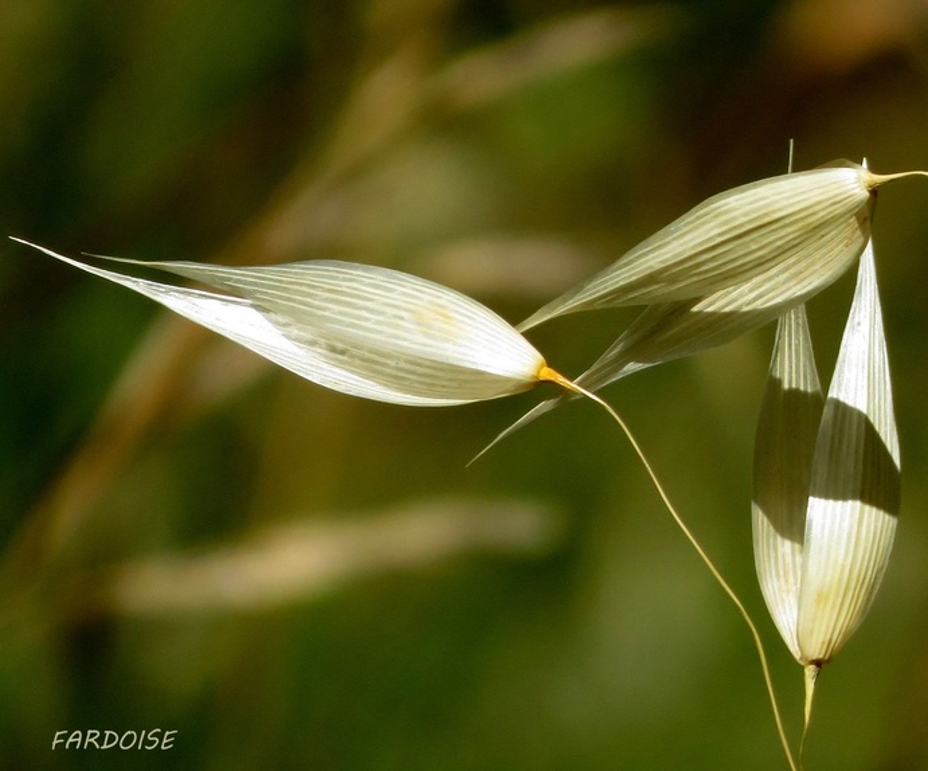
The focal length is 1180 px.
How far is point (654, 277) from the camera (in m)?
0.050
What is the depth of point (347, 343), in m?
0.051
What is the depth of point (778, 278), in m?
0.052
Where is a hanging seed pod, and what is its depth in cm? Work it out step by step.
Pixel: (352, 328)
Opposite edges: (14, 239), (558, 376)
Size in the image = √((558 − 14)² + (376 − 239)²) = 561 px
Physical size ≈ 2.4 cm
Depth = focal length × physical size / size in the image = 1180 × 2.4 / 561 = 5.0 cm
